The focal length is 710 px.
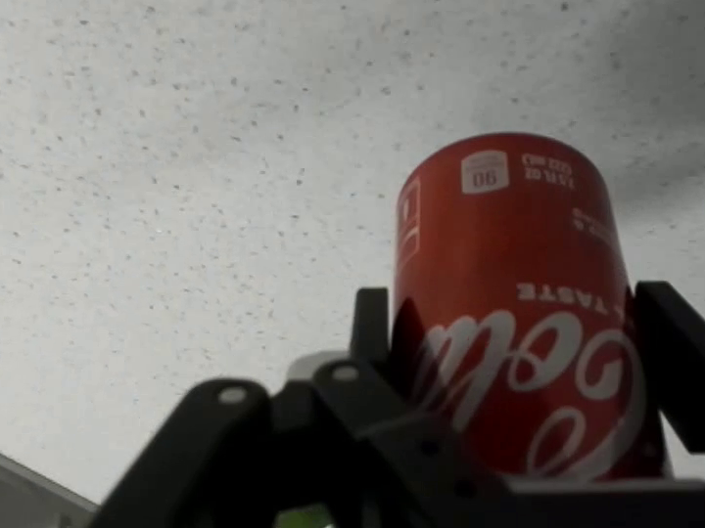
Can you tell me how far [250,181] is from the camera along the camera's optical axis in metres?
0.290

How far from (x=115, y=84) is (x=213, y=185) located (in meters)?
0.055

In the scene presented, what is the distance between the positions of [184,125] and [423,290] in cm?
15.3

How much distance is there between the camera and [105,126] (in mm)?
275

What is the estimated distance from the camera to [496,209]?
155 mm

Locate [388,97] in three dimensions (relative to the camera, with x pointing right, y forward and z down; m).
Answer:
(0.013, 0.251, -0.059)

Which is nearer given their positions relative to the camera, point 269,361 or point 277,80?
point 277,80

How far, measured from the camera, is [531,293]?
0.141m

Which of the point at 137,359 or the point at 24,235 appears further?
the point at 137,359

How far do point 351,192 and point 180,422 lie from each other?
187 mm

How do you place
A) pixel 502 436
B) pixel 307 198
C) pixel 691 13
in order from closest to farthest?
pixel 502 436 → pixel 691 13 → pixel 307 198

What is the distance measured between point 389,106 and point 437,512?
0.629 feet

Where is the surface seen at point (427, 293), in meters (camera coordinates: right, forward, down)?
(0.016, 0.152, 0.006)

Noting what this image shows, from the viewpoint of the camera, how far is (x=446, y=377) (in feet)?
0.454

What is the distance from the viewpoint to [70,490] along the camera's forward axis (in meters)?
0.561

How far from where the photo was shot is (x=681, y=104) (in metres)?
0.240

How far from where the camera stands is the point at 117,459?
0.507 meters

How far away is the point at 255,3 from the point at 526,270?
138 mm

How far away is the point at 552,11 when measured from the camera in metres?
0.219

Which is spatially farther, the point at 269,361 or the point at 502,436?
the point at 269,361

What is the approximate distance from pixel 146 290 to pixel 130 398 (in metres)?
0.113

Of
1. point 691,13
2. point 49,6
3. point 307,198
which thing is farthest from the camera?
point 307,198

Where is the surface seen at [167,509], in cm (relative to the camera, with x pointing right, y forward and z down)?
(-2.3, 9.3, 3.1)
